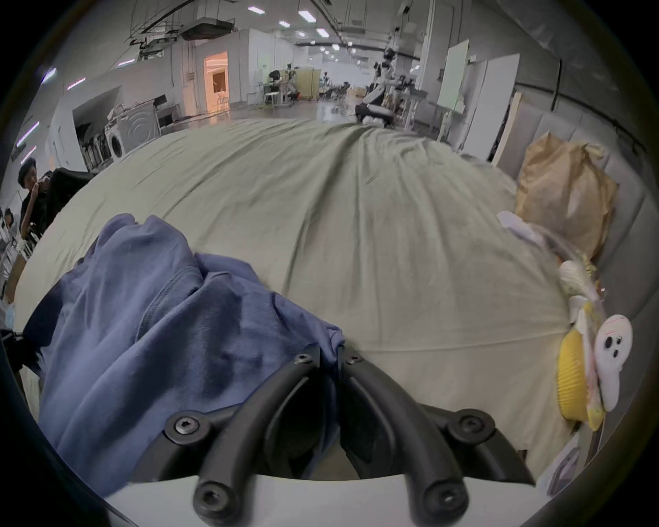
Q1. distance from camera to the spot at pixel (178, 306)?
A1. About 9.9 centimeters.

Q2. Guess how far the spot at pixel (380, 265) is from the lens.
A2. About 17.3 centimeters.

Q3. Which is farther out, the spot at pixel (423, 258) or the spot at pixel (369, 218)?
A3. The spot at pixel (369, 218).

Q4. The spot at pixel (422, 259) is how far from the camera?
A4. About 18.3 centimeters.

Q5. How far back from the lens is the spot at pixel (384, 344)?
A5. About 12.8 centimeters.

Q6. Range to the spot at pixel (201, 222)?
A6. About 19.1 centimeters.

